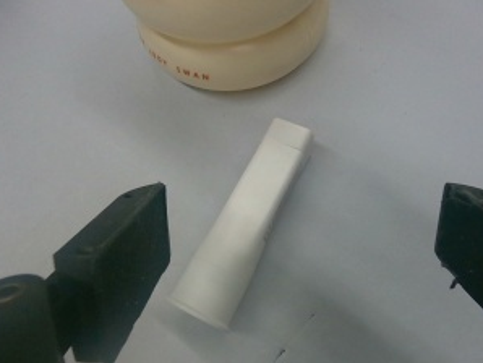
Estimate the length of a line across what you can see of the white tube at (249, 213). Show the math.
Actual span ≈ 8.5 cm
Edges: (196, 316), (296, 125)
Apparent span = sqrt((296 - 196)^2 + (316 - 125)^2) = 216 px
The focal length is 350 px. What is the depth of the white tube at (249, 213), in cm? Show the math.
Depth = focal length * actual span / apparent span = 350 * 8.5 / 216 = 13.8 cm
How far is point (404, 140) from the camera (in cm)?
16.8
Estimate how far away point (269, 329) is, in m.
0.137
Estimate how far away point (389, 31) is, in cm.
19.9
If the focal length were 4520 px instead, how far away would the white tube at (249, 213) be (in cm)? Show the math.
Depth = focal length * actual span / apparent span = 4520 * 8.5 / 216 = 177.9 cm
